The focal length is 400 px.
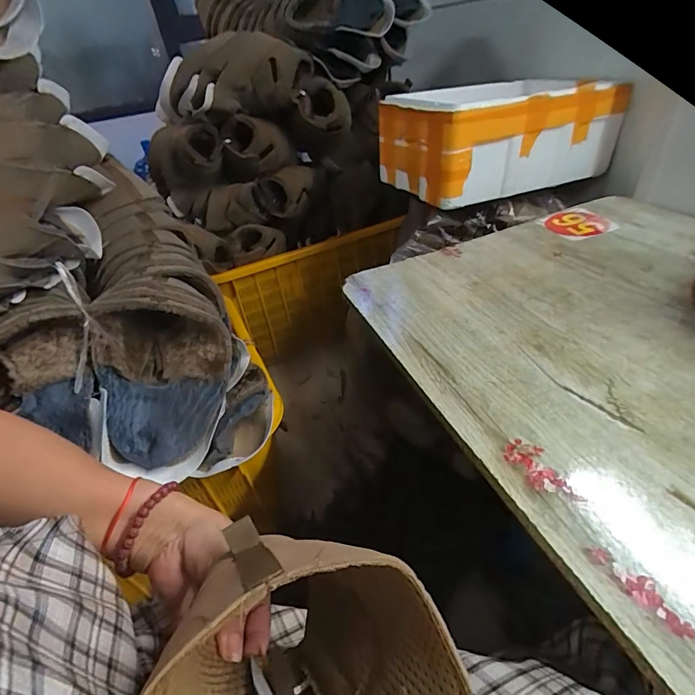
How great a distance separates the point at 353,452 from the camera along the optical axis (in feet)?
3.51

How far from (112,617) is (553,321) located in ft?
1.72

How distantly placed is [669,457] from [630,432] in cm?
3.4

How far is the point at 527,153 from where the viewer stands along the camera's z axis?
0.76 m

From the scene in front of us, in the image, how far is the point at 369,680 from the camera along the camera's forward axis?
0.24 meters

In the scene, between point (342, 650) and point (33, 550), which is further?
point (342, 650)

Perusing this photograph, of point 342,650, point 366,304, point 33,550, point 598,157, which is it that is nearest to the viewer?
point 33,550

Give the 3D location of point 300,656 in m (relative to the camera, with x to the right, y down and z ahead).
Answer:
(-0.032, 0.212, 0.276)

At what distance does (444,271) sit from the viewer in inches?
25.17

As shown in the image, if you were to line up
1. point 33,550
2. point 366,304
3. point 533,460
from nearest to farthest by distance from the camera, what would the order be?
point 33,550, point 533,460, point 366,304

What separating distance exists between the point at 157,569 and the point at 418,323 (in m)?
0.39

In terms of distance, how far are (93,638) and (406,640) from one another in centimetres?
17.0

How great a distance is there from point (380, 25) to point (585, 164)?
0.53m

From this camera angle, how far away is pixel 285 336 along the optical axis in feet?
4.42

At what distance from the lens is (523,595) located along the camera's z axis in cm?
76.5

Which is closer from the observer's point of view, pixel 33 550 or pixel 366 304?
pixel 33 550

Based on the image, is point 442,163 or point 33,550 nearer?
point 33,550

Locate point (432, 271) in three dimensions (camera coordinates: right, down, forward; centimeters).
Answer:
(13.6, -12.2, 64.6)

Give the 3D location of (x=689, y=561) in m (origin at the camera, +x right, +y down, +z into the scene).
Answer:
(0.240, 0.151, 0.283)

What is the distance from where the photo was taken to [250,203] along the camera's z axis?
1081 mm

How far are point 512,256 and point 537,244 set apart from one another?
5.1 centimetres

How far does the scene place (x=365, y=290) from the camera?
610 millimetres

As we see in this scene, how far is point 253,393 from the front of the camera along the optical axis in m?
0.63
